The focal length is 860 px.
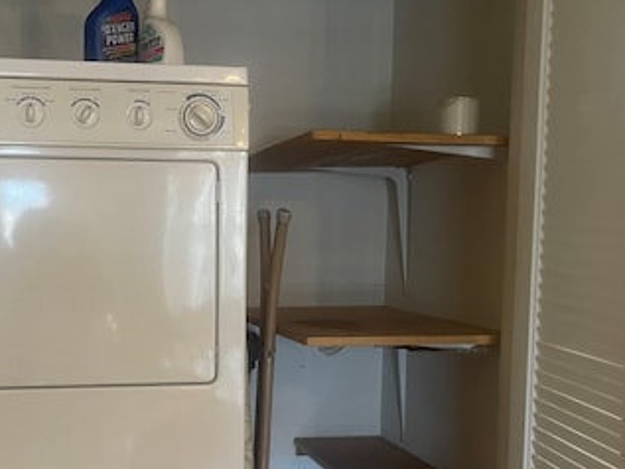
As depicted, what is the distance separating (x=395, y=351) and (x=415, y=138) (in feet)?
2.85

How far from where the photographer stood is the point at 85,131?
1.56 m

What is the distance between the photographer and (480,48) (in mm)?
2100

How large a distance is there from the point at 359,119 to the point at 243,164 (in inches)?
37.7

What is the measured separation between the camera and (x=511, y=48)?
76.8 inches

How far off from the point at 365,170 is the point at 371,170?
0.05 ft

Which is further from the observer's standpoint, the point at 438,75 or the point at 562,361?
the point at 438,75

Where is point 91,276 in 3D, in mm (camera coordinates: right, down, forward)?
(-406, 77, 1559)

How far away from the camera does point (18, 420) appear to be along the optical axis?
1521 mm

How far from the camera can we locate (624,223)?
4.28 feet

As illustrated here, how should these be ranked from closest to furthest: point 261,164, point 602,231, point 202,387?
1. point 602,231
2. point 202,387
3. point 261,164

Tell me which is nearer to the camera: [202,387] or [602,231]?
[602,231]

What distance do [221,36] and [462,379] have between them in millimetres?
1134

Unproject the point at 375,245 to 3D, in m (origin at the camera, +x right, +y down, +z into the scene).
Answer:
(0.18, 0.03, 2.57)

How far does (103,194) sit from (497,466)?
3.15 feet

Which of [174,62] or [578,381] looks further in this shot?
[174,62]

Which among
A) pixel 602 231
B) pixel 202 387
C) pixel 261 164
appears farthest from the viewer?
pixel 261 164

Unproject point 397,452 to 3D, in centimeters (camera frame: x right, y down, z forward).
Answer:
(23, 60, 237)

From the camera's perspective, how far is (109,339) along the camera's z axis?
5.14 feet

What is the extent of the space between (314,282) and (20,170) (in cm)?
114

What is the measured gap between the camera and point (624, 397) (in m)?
1.29

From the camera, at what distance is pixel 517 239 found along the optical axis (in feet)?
5.31

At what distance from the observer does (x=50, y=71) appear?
1549 millimetres
